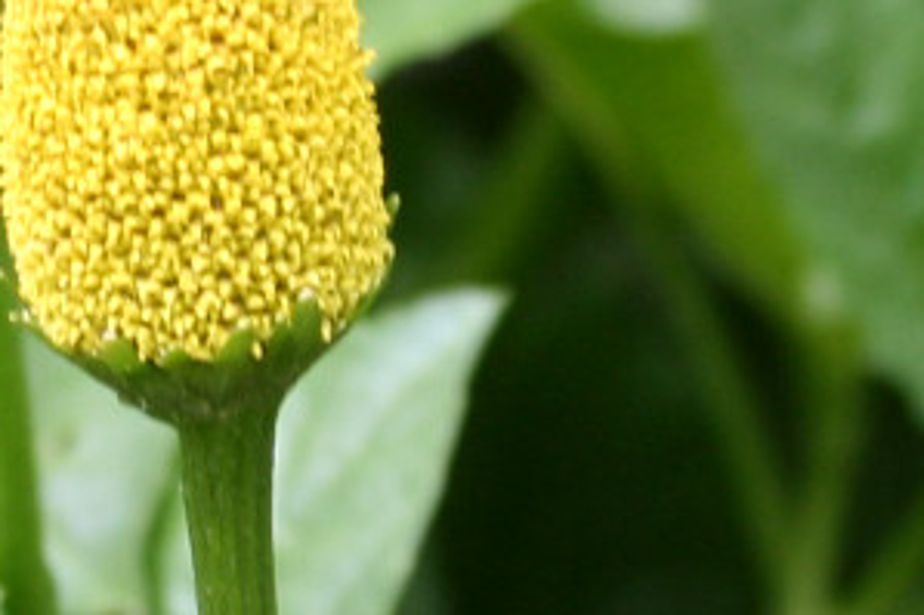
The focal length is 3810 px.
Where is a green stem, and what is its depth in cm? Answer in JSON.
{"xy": [724, 403], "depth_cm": 23.3}
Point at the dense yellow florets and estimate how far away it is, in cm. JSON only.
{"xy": [183, 57], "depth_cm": 12.6}
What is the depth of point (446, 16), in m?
0.20
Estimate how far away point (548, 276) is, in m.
0.26
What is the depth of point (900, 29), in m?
0.21
